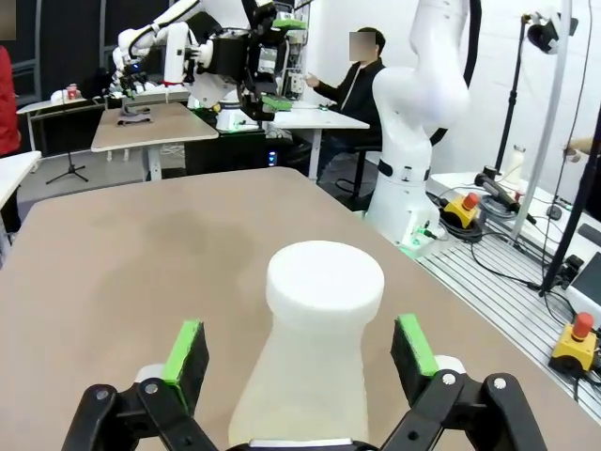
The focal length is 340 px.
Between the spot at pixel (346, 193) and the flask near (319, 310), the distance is 2.77 meters.
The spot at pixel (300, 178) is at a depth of 0.72 meters.
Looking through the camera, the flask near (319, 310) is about 0.13 meters away.
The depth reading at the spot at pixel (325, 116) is 2.01 meters.
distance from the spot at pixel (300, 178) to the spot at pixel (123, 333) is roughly 0.50 meters
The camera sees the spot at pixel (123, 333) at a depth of 0.31 meters.
